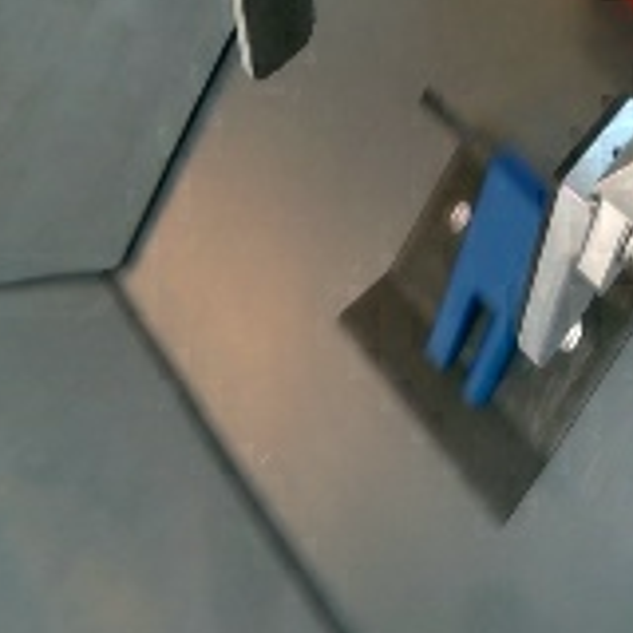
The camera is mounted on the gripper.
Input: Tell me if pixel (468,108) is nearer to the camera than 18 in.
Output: yep
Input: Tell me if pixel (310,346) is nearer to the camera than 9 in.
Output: nope
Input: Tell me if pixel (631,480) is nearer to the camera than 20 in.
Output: yep
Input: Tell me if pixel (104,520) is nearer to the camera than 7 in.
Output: nope
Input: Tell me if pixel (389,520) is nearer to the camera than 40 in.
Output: yep
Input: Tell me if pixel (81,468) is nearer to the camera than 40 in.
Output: yep
